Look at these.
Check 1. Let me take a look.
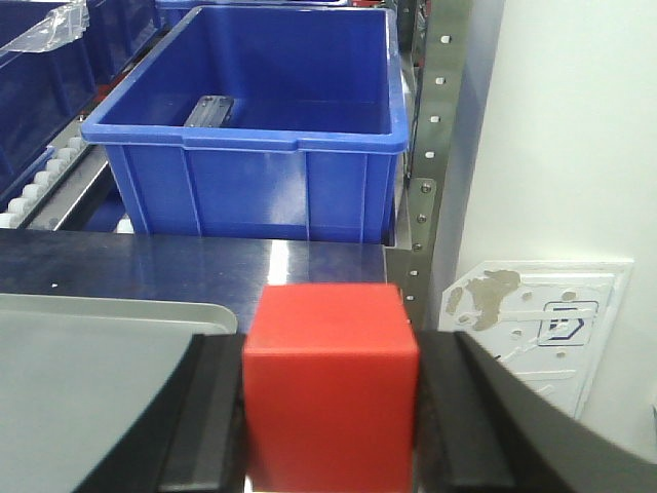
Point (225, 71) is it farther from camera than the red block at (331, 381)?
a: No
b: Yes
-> b
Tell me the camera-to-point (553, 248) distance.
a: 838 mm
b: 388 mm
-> a
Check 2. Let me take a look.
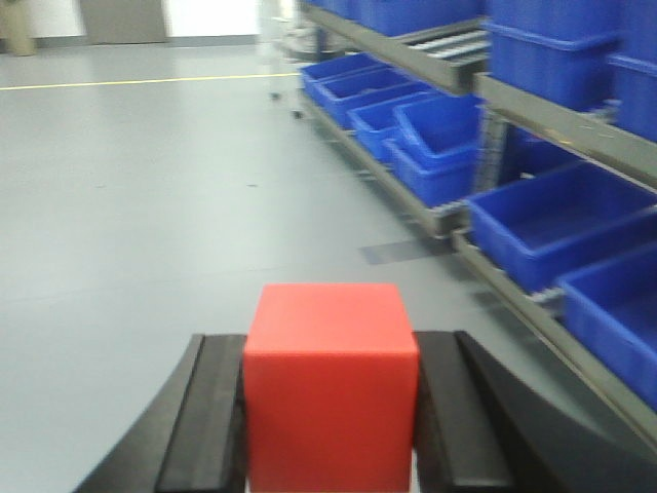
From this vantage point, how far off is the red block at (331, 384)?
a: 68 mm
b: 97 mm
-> b
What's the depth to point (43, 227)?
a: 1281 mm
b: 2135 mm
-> b
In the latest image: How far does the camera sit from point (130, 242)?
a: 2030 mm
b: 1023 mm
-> a
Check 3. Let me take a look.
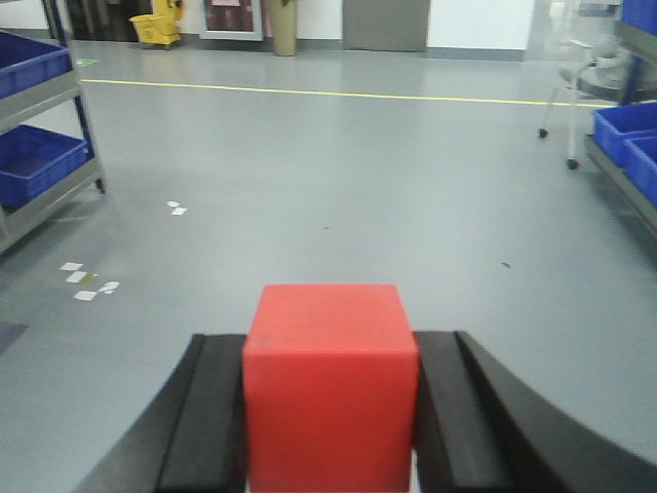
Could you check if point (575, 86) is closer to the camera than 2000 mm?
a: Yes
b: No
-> b
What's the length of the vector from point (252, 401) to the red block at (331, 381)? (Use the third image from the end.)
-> 15 mm
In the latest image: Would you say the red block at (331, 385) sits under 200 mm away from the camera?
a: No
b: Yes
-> b
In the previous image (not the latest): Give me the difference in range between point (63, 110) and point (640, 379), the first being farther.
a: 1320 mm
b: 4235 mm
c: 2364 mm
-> c
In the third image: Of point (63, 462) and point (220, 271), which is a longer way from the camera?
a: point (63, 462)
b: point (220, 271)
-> b
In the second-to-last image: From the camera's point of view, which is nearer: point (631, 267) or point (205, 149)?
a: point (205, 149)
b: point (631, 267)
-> b
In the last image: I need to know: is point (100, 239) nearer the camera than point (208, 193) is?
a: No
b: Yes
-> b
